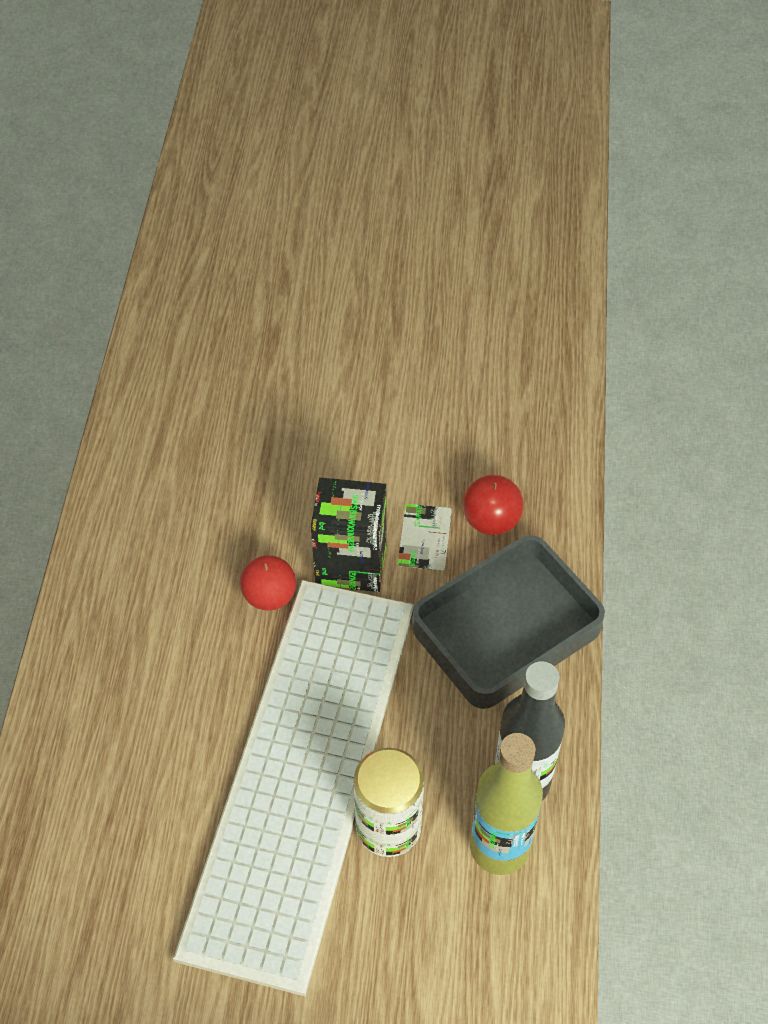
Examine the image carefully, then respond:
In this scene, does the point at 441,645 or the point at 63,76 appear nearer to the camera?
the point at 441,645

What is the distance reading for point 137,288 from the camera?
1.82m

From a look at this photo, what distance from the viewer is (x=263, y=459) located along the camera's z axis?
1.67 metres

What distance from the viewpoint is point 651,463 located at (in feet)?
8.57

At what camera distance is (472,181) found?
1.93m

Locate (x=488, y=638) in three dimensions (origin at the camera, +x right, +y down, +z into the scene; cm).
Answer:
(11.4, 13.8, 152.4)

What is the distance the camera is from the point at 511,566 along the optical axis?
1.58 meters

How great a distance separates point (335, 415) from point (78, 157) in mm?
1652

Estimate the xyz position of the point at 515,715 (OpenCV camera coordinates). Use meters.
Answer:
(0.122, 0.189, 1.295)

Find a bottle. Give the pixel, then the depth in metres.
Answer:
(507, 808), 1.254 metres

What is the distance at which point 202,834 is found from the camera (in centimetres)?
140.2

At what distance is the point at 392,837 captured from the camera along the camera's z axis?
134.1 centimetres

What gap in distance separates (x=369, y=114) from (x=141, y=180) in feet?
3.80

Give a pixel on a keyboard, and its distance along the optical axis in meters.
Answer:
(296, 791), 1.410 meters

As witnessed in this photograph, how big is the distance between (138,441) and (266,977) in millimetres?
667

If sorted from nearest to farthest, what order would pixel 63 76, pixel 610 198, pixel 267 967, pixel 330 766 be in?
pixel 267 967
pixel 330 766
pixel 610 198
pixel 63 76

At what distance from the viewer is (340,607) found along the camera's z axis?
153.3 centimetres

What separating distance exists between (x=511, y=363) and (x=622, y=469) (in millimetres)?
908

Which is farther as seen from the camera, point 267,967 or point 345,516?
point 345,516
